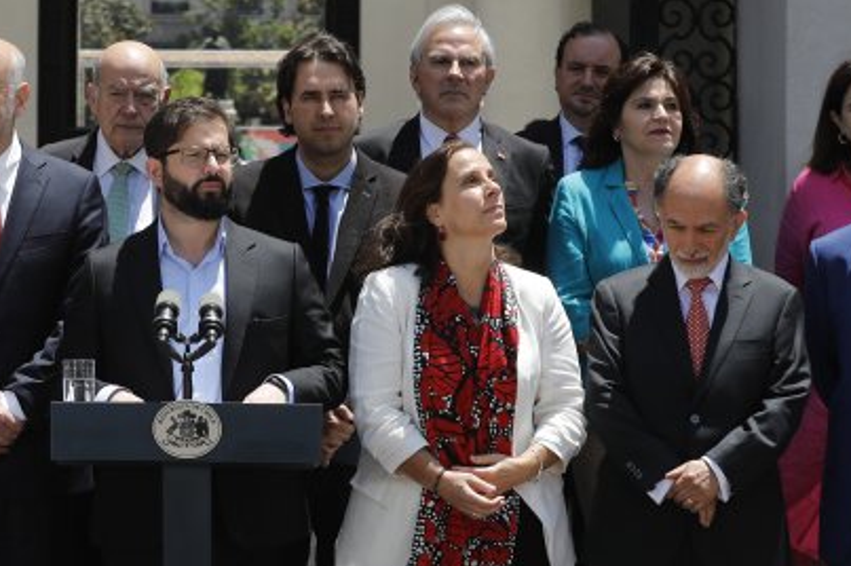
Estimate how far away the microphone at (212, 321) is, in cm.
536.7
